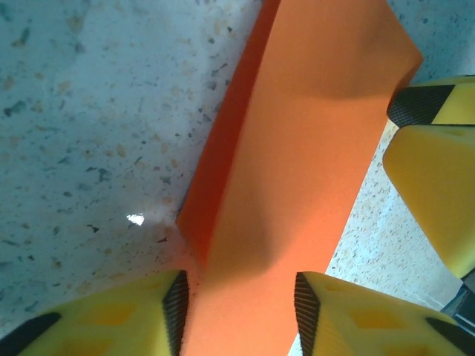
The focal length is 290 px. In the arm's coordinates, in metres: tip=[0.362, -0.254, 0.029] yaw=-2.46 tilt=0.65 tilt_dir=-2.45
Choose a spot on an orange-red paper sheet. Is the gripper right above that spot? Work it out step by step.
Orange-red paper sheet: at (300, 122)
Going straight down, the gripper lands at: (225, 267)
Offset right in the image: about 0.035 m
Offset up in the image: about 0.044 m
Image right, in the arm's axes = (cos(yaw), sin(yaw)) = (cos(-2.46), sin(-2.46)) = (-0.777, -0.630)
Image up, in the arm's axes = (-sin(yaw), cos(yaw)) = (0.630, -0.777)
Move = offset right * image right + offset up * image up = 0.035 * (-0.777, -0.630) + 0.044 * (0.630, -0.777) = (0.001, -0.056) m
Target = tip + move = (0.362, -0.254) + (0.001, -0.056) = (0.363, -0.310) m
Distance to move = sqrt(0.001^2 + (-0.056)^2) = 0.056 m
Lined up (within 0.02 m)? 0.056 >= 0.02, so no
